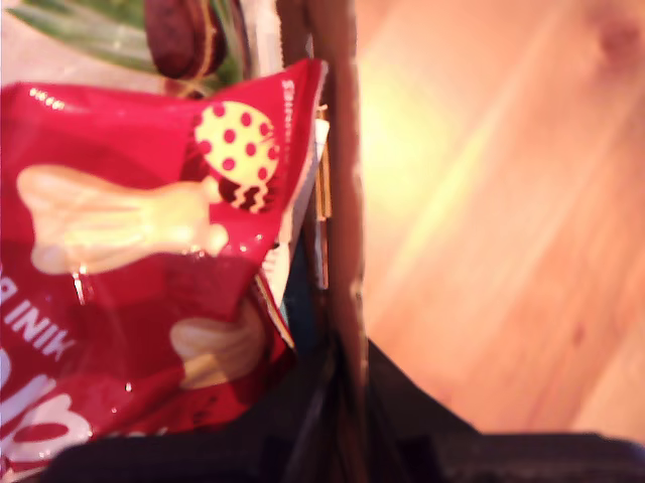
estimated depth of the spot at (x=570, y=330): 17.0 cm
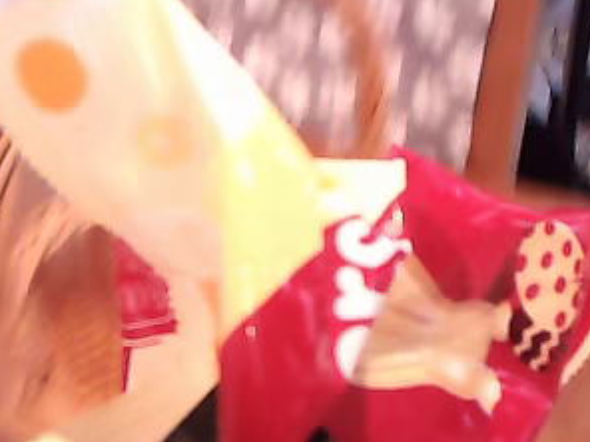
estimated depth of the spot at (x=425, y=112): 65.3 cm
